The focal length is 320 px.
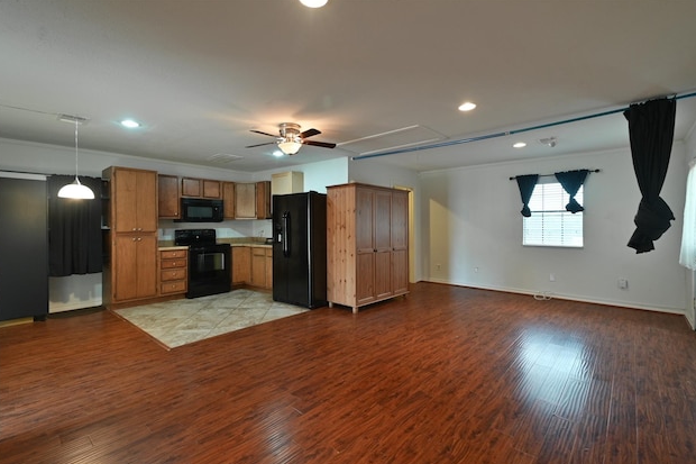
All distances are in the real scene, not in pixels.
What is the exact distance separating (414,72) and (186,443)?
304cm

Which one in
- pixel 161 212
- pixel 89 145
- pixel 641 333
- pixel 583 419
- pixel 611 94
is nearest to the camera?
pixel 583 419

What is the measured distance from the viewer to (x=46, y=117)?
3.45 meters

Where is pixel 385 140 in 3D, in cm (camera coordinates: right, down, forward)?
(54, -131, 461)

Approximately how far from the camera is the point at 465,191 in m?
6.81

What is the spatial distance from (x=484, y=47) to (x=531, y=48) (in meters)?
0.33

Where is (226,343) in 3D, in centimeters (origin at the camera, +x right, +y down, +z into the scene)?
(-140, 127, 360)

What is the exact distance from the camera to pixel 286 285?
5338 mm

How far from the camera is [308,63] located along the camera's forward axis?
2350 mm

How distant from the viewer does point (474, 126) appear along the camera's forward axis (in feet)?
12.9

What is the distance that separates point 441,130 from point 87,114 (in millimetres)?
4065

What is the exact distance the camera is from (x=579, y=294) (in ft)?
18.2

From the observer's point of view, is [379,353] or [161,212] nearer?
[379,353]

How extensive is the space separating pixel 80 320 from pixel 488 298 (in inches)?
257

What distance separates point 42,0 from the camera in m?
1.67

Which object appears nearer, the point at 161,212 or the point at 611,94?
the point at 611,94

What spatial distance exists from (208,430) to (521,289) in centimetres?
588

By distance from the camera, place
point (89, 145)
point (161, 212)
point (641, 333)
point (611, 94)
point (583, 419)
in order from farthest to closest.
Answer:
point (161, 212) > point (89, 145) > point (641, 333) > point (611, 94) > point (583, 419)

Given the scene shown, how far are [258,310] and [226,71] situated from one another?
356 cm

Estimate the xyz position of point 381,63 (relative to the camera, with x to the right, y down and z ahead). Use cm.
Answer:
(24, -125, 237)

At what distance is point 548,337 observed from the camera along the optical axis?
3814mm

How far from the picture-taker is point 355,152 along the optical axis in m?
5.29

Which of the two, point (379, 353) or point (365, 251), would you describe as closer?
point (379, 353)
